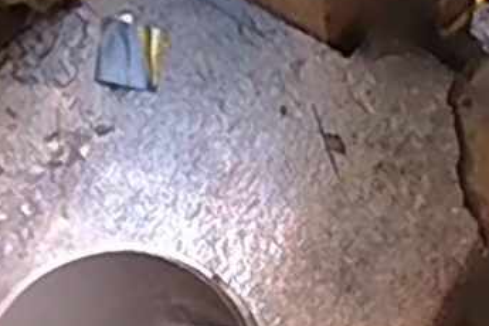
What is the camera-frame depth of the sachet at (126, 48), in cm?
104.8
